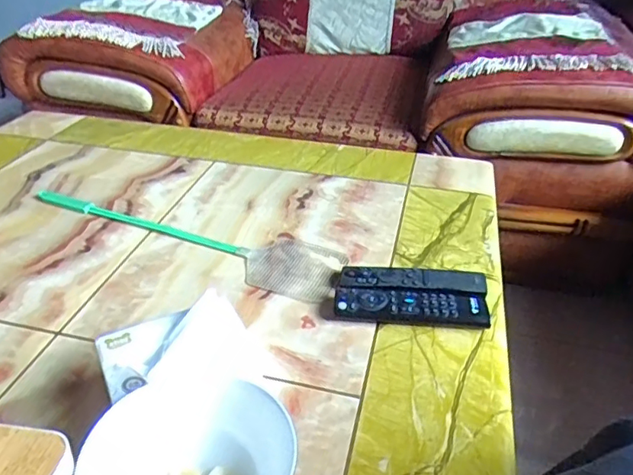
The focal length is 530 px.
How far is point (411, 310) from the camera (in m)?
0.560
